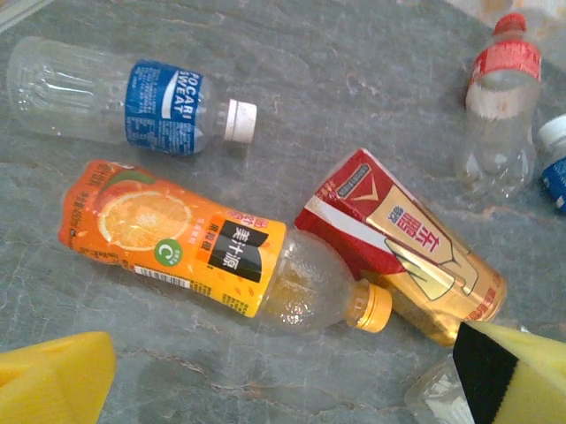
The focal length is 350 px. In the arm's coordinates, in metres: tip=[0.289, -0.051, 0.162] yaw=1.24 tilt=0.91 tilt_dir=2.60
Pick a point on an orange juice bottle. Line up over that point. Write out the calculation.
Orange juice bottle: pixel (130, 220)
Going straight down, the gripper lands at: (226, 359)
Gap right in the image ≈ -0.063 m
Gap up in the image ≈ 0.069 m
Image right, in the arm's axes = (cos(yaw), sin(yaw)) = (cos(1.24), sin(1.24)) = (0.325, 0.946)
Image up, in the arm's axes = (-sin(yaw), cos(yaw)) = (-0.946, 0.325)
Move = gap right × image right + gap up × image up = -0.063 × (0.325, 0.946) + 0.069 × (-0.946, 0.325) = (-0.086, -0.037) m
New position = tip + move = (0.289, -0.051) + (-0.086, -0.037) = (0.203, -0.088) m
Length of the move = √((-0.086)² + (-0.037)²) = 0.094 m
Lined up already (within 0.02 m)? 0.094 ≥ 0.02, so no
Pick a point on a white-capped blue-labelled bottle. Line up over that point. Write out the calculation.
White-capped blue-labelled bottle: pixel (73, 92)
Going straight down, the gripper lands at: (226, 359)
Gap right in the image ≈ -0.113 m
Gap up in the image ≈ 0.158 m
Image right, in the arm's axes = (cos(yaw), sin(yaw)) = (cos(1.24), sin(1.24)) = (0.325, 0.946)
Image up, in the arm's axes = (-sin(yaw), cos(yaw)) = (-0.946, 0.325)
Move = gap right × image right + gap up × image up = -0.113 × (0.325, 0.946) + 0.158 × (-0.946, 0.325) = (-0.186, -0.056) m
New position = tip + move = (0.289, -0.051) + (-0.186, -0.056) = (0.103, -0.107) m
Length of the move = √((-0.186)² + (-0.056)²) = 0.194 m
Lined up already (within 0.02 m)? 0.194 ≥ 0.02, so no
